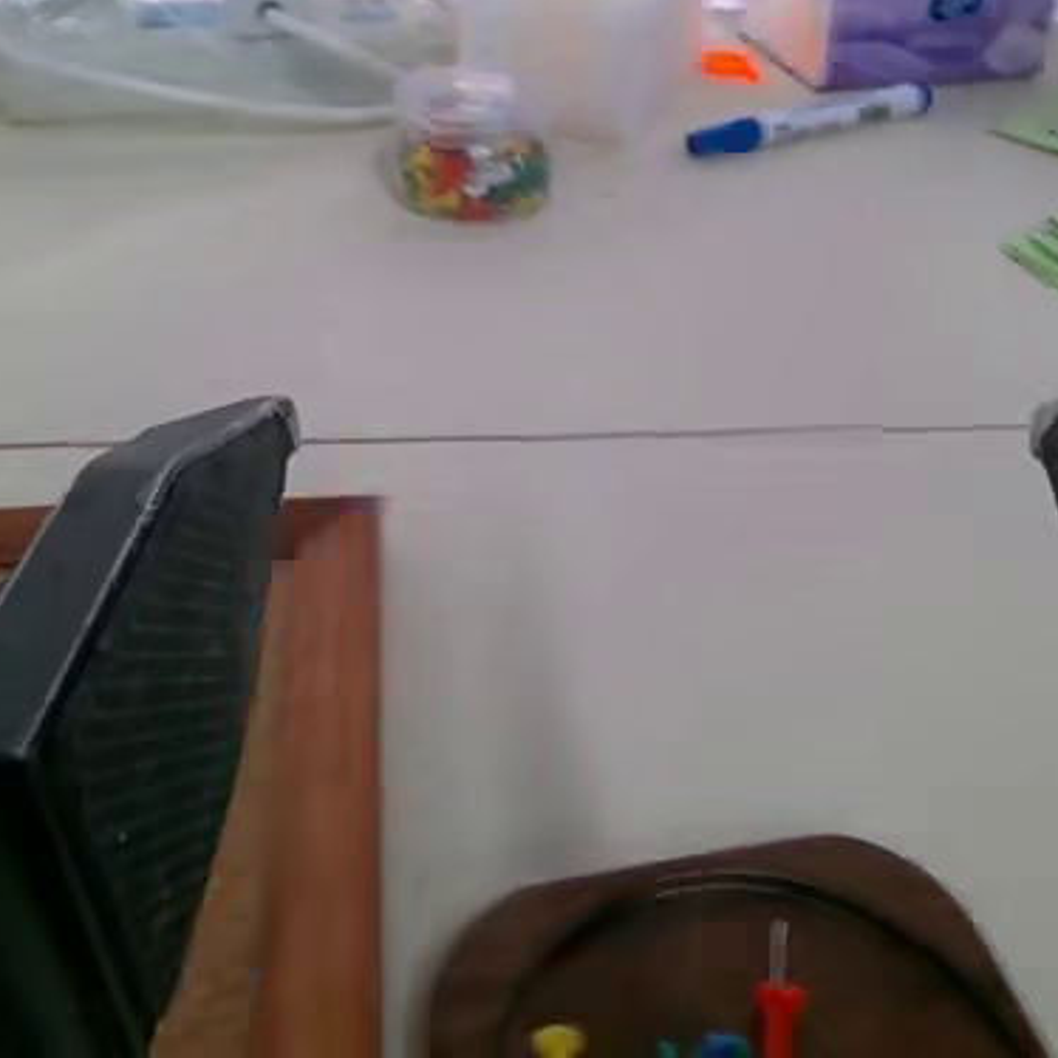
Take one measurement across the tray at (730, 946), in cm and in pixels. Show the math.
Real size ~ 8.7 cm
Edges: (451, 946), (985, 946)
Size in the image = 985 - 451 = 534 px
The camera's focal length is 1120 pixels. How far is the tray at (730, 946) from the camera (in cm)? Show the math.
Distance from the camera = focal length * real size / size in the image = 1120 * 8.7 / 534 = 18.2 cm
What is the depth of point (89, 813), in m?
0.061
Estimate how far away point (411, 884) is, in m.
0.196
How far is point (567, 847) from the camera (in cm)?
20.4
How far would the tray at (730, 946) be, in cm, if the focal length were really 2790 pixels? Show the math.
Distance from the camera = focal length * real size / size in the image = 2790 * 8.7 / 534 = 45.5 cm
